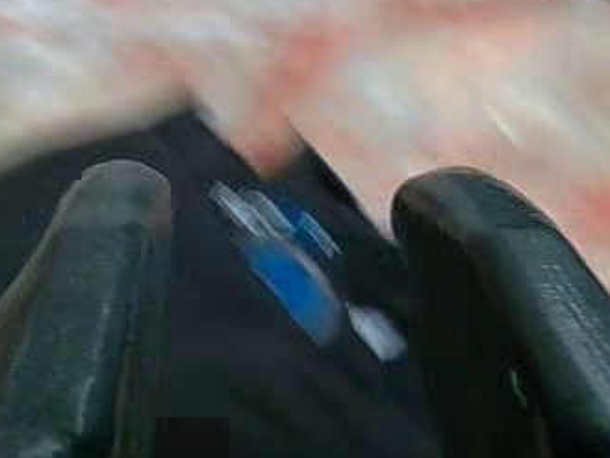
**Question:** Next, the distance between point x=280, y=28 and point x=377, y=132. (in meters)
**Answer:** 0.121 m

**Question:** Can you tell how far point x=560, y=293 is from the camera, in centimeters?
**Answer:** 6.9 cm

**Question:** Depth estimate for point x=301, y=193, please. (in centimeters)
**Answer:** 29.8 cm

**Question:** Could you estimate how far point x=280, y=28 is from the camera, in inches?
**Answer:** 17.5 in

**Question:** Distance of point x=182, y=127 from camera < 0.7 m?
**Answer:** Yep

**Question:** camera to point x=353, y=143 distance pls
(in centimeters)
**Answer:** 35.3 cm

